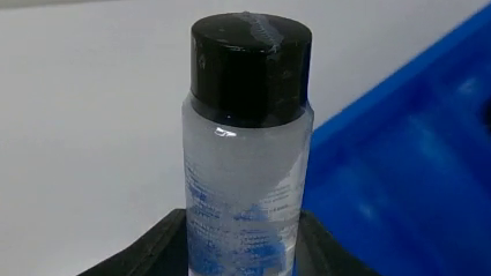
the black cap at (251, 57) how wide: 2.7 cm
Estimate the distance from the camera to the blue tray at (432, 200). 37.3 cm
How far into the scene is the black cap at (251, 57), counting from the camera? 9.6 cm
